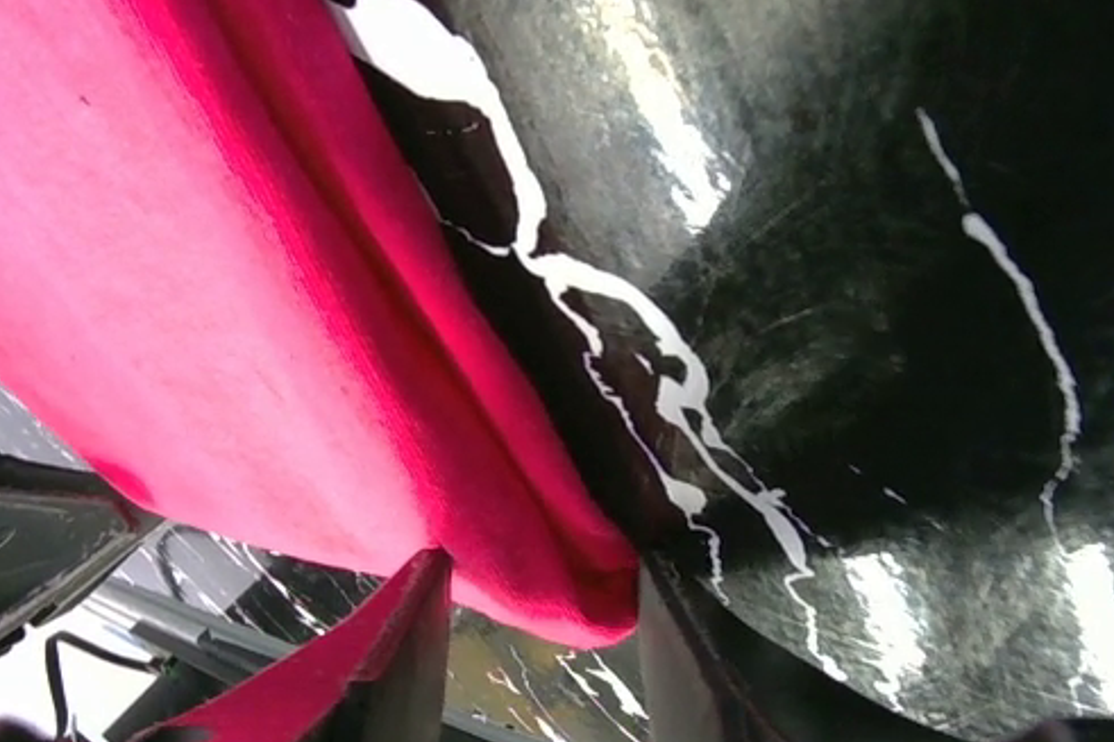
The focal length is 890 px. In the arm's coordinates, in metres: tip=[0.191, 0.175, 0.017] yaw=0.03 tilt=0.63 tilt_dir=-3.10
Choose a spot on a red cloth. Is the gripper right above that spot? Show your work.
Red cloth: pixel (98, 125)
Spot straight below the gripper: (542, 570)
Error right in the picture ≈ -0.075 m
Error up in the picture ≈ 0.058 m
Picture right, in the arm's axes = (cos(yaw), sin(yaw)) = (cos(0.03), sin(0.03)) = (1.000, 0.030)
Picture up, in the arm's axes = (-sin(yaw), cos(yaw)) = (-0.030, 1.000)
Move = error right × picture right + error up × picture up = -0.075 × (1.000, 0.030) + 0.058 × (-0.030, 1.000) = (-0.077, 0.056) m
Goal = tip + move = (0.191, 0.175) + (-0.077, 0.056) = (0.114, 0.231) m
Distance to move = √((-0.077)² + 0.056²) = 0.095 m
Lined up (within 0.02 m)? 0.095 ≥ 0.02, so no
